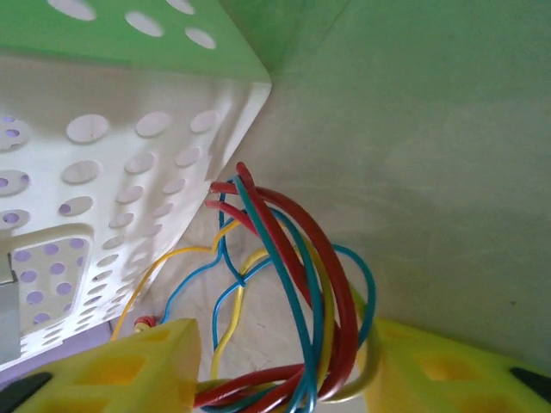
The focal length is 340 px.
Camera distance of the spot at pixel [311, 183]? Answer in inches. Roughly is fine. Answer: 4in.
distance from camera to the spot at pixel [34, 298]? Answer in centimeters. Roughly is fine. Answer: 11cm.
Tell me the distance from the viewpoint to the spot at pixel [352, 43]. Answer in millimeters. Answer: 83mm.
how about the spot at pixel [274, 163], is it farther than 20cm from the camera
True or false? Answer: False.
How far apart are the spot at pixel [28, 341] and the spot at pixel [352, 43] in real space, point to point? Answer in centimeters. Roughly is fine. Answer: 18cm.
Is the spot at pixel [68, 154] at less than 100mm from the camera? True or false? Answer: True.
